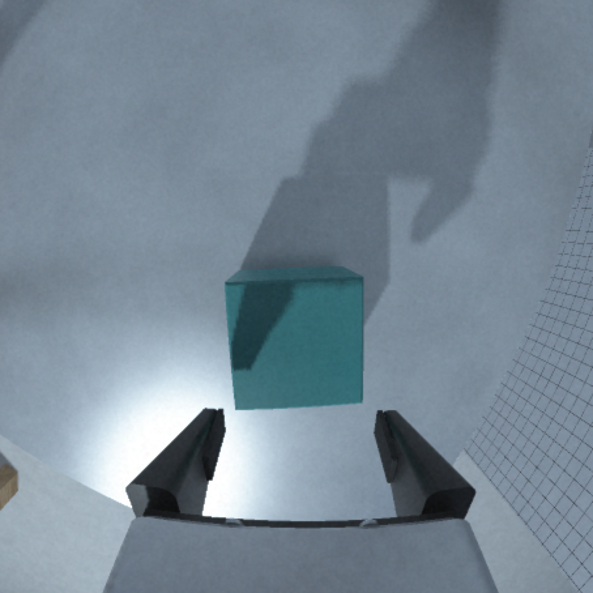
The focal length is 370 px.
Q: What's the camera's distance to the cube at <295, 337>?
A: 0.161 m.
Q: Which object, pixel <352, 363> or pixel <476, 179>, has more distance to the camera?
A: Pixel <476, 179>.
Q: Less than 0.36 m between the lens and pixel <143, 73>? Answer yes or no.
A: Yes.
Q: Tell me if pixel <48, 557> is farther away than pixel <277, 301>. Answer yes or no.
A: Yes.
